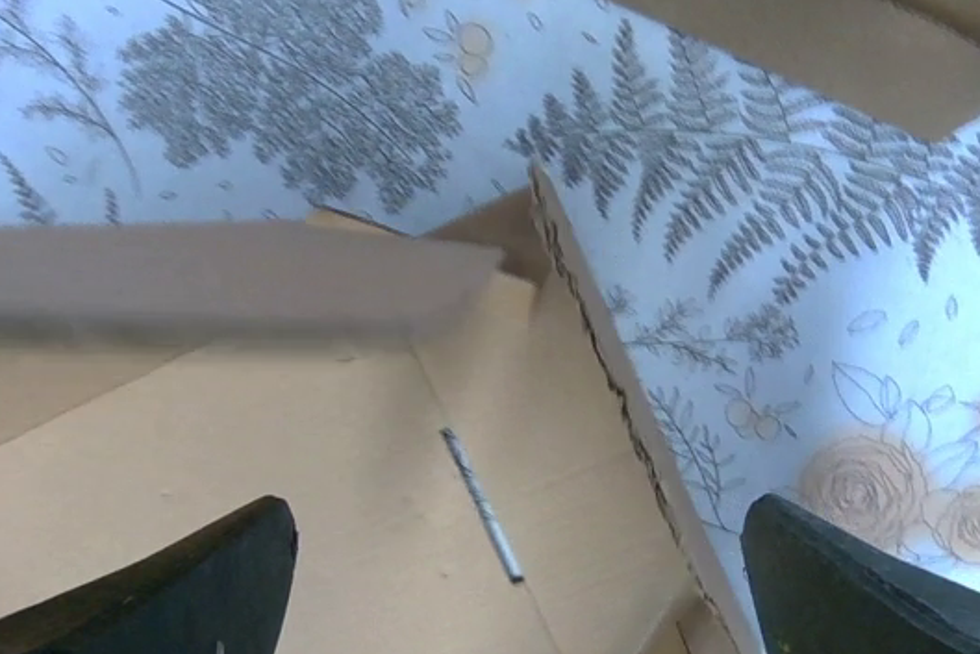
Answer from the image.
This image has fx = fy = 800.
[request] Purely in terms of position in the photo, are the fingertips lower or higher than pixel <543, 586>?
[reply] The fingertips are higher in the photo.
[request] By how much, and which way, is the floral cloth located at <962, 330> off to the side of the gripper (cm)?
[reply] Probably 14.2 centimetres to the right.
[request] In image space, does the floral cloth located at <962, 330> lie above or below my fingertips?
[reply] The floral cloth located at <962, 330> appears above the fingertips in the 2D image.
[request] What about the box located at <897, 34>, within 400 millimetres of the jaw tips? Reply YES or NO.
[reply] YES
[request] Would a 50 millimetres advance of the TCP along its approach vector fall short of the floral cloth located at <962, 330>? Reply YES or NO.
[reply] YES
